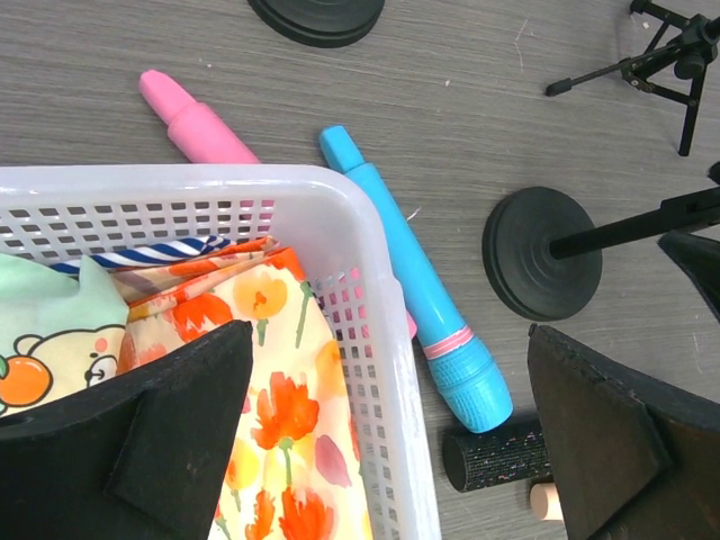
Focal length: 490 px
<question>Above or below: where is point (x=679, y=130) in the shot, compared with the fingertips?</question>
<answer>In the shot, point (x=679, y=130) is above the fingertips.</answer>
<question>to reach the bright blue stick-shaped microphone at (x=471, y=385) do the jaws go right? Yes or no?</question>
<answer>yes</answer>
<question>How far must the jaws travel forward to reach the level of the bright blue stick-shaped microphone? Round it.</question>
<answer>7 cm along the approach axis.</answer>
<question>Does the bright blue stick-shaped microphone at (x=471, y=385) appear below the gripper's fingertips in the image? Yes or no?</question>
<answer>Yes.</answer>
